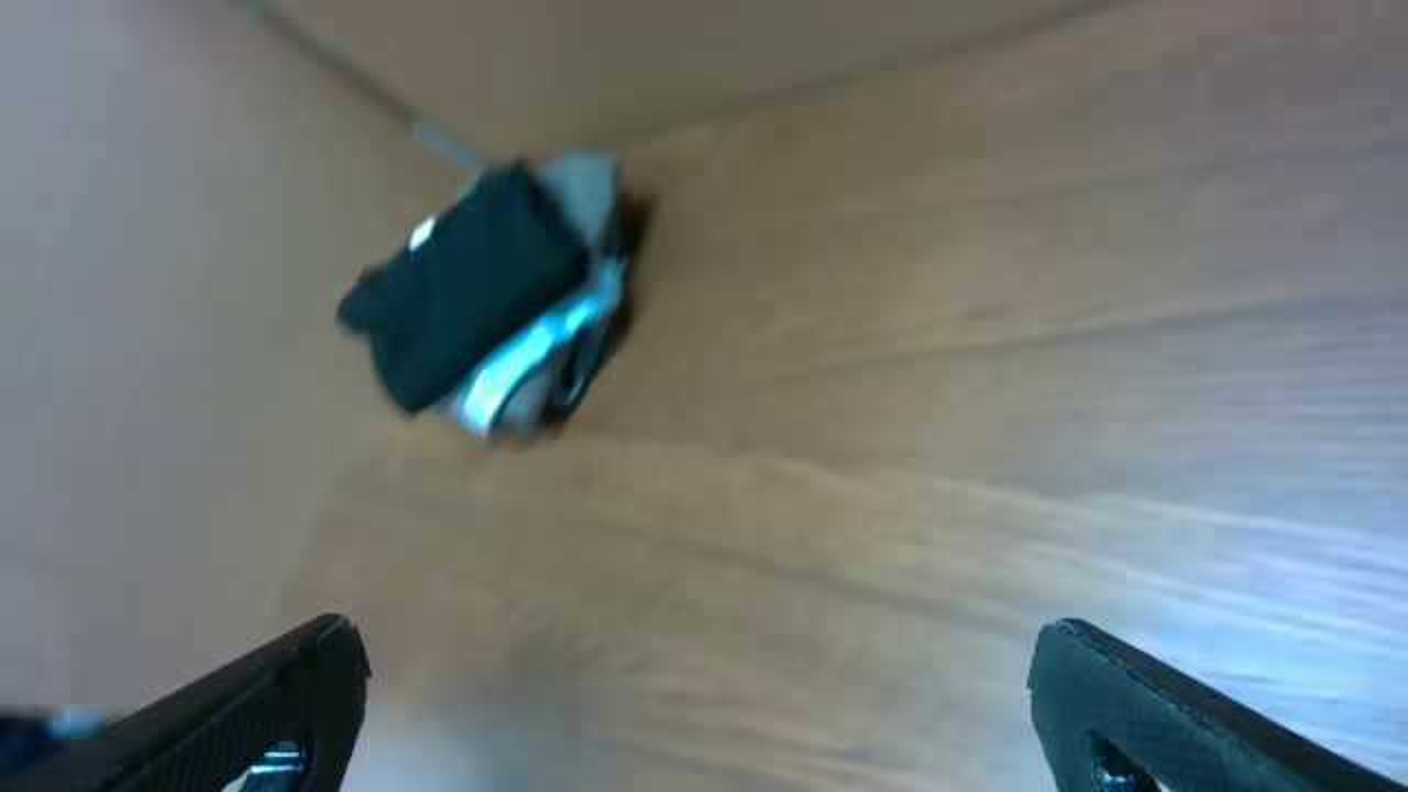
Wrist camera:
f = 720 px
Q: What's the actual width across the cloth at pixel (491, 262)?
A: 22 cm.
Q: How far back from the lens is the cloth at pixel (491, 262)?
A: 64 cm.
